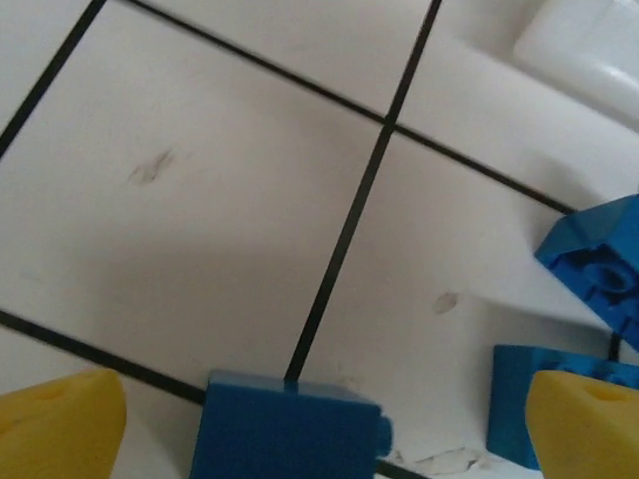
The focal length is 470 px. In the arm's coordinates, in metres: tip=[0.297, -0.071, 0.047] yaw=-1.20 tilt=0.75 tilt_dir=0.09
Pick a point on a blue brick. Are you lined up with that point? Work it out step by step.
Blue brick: at (284, 447)
Spot straight below the gripper: (312, 389)
Offset right in the image ~ -0.006 m
Offset up in the image ~ -0.012 m
Image right, in the arm's axes = (cos(yaw), sin(yaw)) = (cos(-1.20), sin(-1.20)) = (0.362, -0.932)
Image up, in the arm's axes = (-sin(yaw), cos(yaw)) = (0.932, 0.362)
Move = offset right * image right + offset up * image up = -0.006 * (0.362, -0.932) + (-0.012) * (0.932, 0.362) = (-0.013, 0.001) m
New position = tip + move = (0.297, -0.071) + (-0.013, 0.001) = (0.284, -0.070) m
Length of the move = sqrt((-0.013)**2 + 0.001**2) = 0.013 m
Lined up (within 0.02 m)? 0.013 < 0.02, so yes
